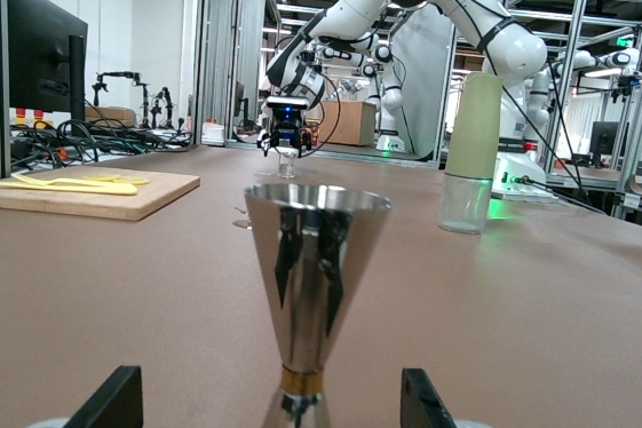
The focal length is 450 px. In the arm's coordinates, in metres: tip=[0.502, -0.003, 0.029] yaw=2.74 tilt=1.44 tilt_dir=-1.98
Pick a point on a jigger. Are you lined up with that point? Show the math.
Jigger: pixel (309, 329)
Spot straight below the gripper: (270, 424)
Offset right in the picture: about 0.011 m
Offset up in the picture: about -0.019 m, ignoring height (the point only appears above the landing spot because of the viewpoint)
Picture right, in the arm's axes = (cos(yaw), sin(yaw)) = (cos(2.74), sin(2.74)) = (-0.920, 0.391)
Picture up, in the arm's axes = (-sin(yaw), cos(yaw)) = (-0.391, -0.920)
Move = offset right * picture right + offset up * picture up = 0.011 * (-0.920, 0.391) + (-0.019) * (-0.391, -0.920) = (-0.003, 0.022) m
Goal = tip + move = (0.502, -0.003) + (-0.003, 0.022) = (0.499, 0.019) m
Length of the move = sqrt((-0.003)^2 + 0.022^2) = 0.022 m
Lined up (within 0.02 m)? 0.022 >= 0.02, so no
